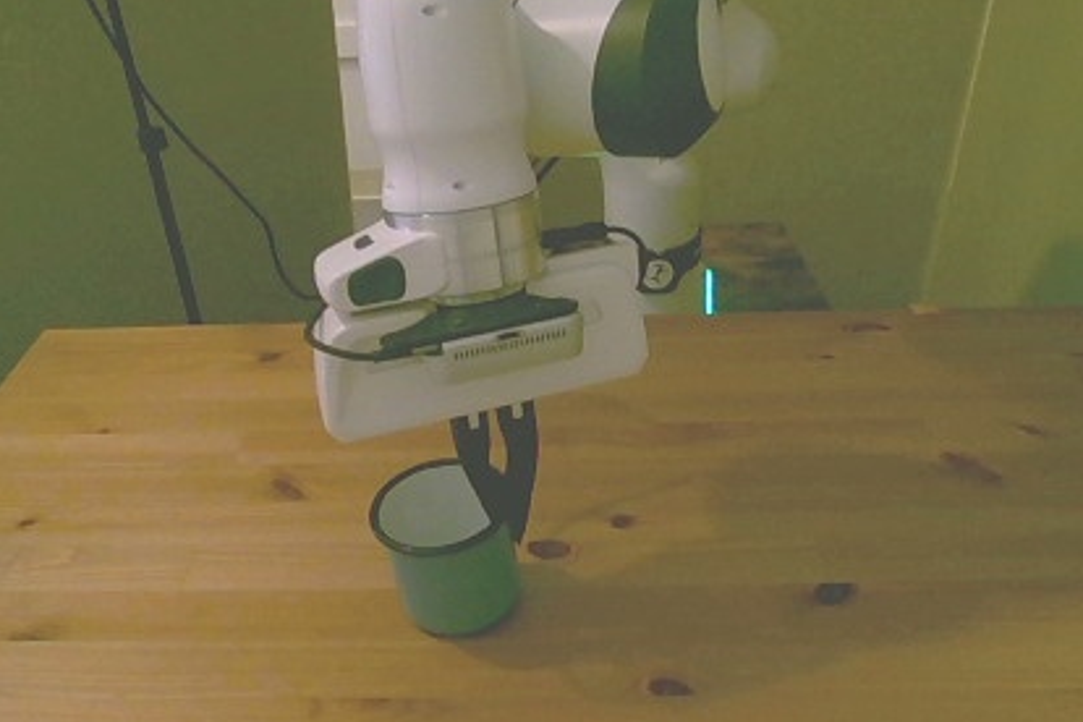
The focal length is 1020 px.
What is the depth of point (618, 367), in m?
0.621
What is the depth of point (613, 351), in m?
0.615
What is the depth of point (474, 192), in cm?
53.4
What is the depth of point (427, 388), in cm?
59.0
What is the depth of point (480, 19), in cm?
50.8
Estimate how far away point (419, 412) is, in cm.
59.4
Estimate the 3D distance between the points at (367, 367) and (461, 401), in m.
0.060
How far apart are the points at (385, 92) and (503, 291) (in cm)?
12.4
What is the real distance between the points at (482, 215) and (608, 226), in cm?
9.7
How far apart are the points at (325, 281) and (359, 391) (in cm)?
6.6
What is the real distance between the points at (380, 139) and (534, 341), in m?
0.145
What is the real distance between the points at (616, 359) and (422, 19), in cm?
22.7
